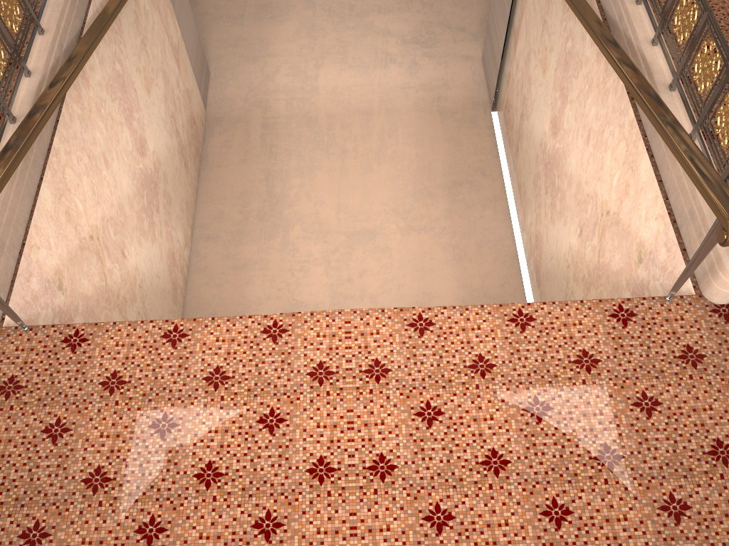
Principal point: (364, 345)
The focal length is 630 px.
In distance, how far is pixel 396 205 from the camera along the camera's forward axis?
25.5ft

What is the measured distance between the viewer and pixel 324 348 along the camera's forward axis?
348cm

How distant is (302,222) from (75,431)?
488 cm

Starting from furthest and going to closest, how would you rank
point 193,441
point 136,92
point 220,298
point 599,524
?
point 220,298
point 136,92
point 193,441
point 599,524

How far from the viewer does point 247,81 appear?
8942mm

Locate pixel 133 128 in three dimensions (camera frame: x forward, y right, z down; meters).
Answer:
(5.84, -2.15, -2.02)

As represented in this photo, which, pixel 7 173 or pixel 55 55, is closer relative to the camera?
pixel 7 173

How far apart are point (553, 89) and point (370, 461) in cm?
451

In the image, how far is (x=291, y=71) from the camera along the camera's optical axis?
9014mm

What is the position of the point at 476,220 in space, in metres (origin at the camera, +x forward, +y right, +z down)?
(7.63, 1.36, -1.51)

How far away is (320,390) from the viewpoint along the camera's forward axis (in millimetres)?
3362

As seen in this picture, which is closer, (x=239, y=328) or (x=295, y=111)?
(x=239, y=328)

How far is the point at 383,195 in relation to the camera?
25.8 feet

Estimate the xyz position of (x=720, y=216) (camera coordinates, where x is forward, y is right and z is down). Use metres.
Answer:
(2.90, 1.65, -0.60)

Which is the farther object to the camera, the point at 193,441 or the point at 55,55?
the point at 55,55

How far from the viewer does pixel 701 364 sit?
11.1 ft

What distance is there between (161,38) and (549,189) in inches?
175

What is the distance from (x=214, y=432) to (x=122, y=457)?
1.58 ft

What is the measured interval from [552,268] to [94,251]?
4.23 meters

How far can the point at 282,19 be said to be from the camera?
958 cm

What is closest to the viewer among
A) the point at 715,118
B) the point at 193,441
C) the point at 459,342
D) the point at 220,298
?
the point at 193,441

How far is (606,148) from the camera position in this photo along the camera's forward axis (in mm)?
4783

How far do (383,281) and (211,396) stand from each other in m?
4.15
